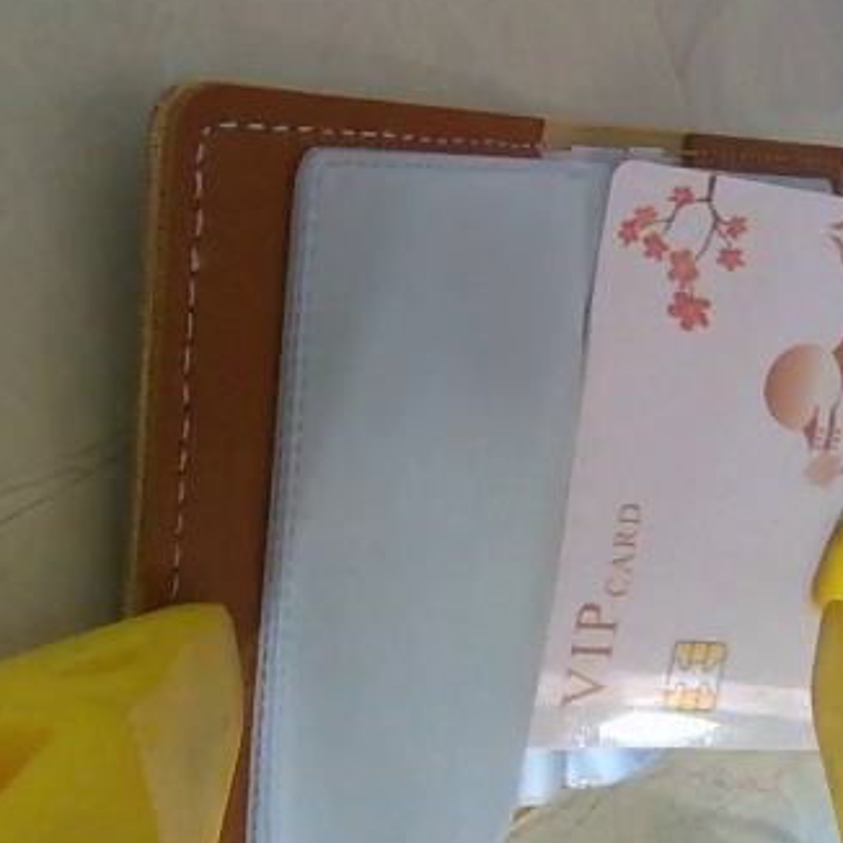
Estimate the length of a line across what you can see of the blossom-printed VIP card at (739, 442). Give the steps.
Real span ≈ 8.5 cm
Endpoints: (690, 742), (782, 186)
Span in pixels = √((782 - 690)² + (742 - 186)²) = 564 px
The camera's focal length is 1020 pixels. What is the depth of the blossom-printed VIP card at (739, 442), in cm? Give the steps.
Depth = focal length · real span / span in pixels = 1020 · 8.5 / 564 = 15.4 cm
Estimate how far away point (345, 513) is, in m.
0.103
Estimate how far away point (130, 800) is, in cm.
6.9
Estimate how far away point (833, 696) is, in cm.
8.8
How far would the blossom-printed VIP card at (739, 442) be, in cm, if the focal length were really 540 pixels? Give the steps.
Depth = focal length · real span / span in pixels = 540 · 8.5 / 564 = 8.1 cm
